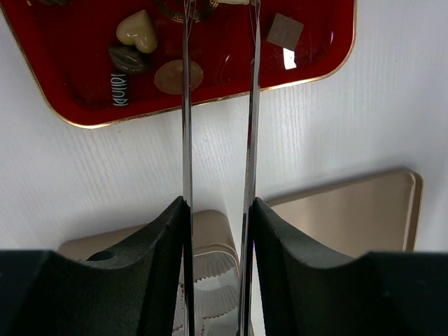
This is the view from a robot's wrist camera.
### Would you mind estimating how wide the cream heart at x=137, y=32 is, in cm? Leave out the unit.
2.5

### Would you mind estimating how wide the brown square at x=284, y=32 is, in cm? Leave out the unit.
2.3

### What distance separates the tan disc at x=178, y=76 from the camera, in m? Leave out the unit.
0.207

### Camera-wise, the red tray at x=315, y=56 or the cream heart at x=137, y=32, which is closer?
cream heart

